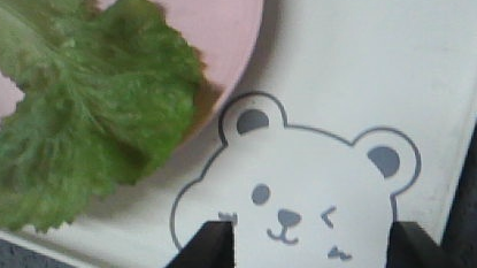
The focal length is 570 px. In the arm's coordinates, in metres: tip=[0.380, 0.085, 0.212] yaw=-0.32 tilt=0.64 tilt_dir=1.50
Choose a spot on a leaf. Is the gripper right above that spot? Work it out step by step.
Leaf: at (84, 106)
Going straight down, the gripper lands at: (363, 265)
Error right in the image ≈ -0.131 m
Error up in the image ≈ 0.071 m
Image right, in the arm's axes = (cos(yaw), sin(yaw)) = (cos(-0.32), sin(-0.32)) = (0.949, -0.315)
Image up, in the arm's axes = (-sin(yaw), cos(yaw)) = (0.315, 0.949)
Move = error right × image right + error up × image up = -0.131 × (0.949, -0.315) + 0.071 × (0.315, 0.949) = (-0.102, 0.109) m
Goal = tip + move = (0.380, 0.085) + (-0.102, 0.109) = (0.278, 0.194) m
Distance to move = √((-0.102)² + 0.109²) = 0.149 m
Lined up (within 0.02 m)? 0.149 ≥ 0.02, so no
